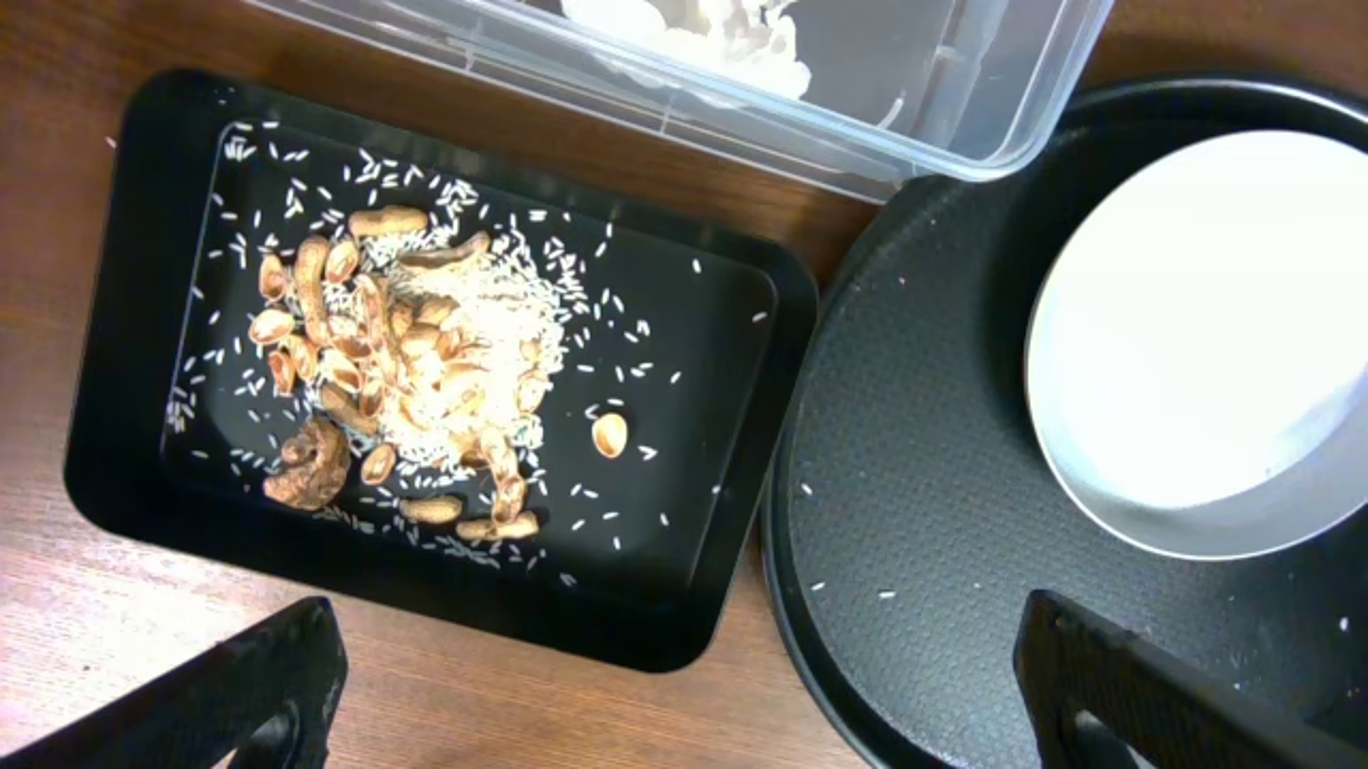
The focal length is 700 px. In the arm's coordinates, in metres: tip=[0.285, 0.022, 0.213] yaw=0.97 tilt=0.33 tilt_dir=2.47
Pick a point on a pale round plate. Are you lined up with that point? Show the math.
Pale round plate: at (1200, 340)
Going straight down, the gripper lands at: (673, 396)
Gap right in the image ≈ 0.242 m
Gap up in the image ≈ 0.027 m
Image right, in the arm's axes = (cos(yaw), sin(yaw)) = (cos(0.97), sin(0.97)) = (0.565, 0.825)
Image up, in the arm's axes = (-sin(yaw), cos(yaw)) = (-0.825, 0.565)
Move = gap right × image right + gap up × image up = 0.242 × (0.565, 0.825) + 0.027 × (-0.825, 0.565) = (0.114, 0.215) m
Goal = tip + move = (0.285, 0.022) + (0.114, 0.215) = (0.399, 0.237) m
Distance to move = √(0.114² + 0.215²) = 0.243 m
Lined up (within 0.02 m)? 0.243 ≥ 0.02, so no
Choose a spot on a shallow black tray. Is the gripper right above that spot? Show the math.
Shallow black tray: at (582, 597)
Going straight down, the gripper lands at: (673, 396)
Gap right in the image ≈ -0.043 m
Gap up in the image ≈ -0.097 m
Image right, in the arm's axes = (cos(yaw), sin(yaw)) = (cos(0.97), sin(0.97)) = (0.565, 0.825)
Image up, in the arm's axes = (-sin(yaw), cos(yaw)) = (-0.825, 0.565)
Move = gap right × image right + gap up × image up = -0.043 × (0.565, 0.825) + (-0.097) × (-0.825, 0.565) = (0.056, -0.090) m
Goal = tip + move = (0.285, 0.022) + (0.056, -0.090) = (0.341, -0.068) m
Distance to move = √(0.056² + (-0.090)²) = 0.106 m
Lined up (within 0.02 m)? 0.106 ≥ 0.02, so no
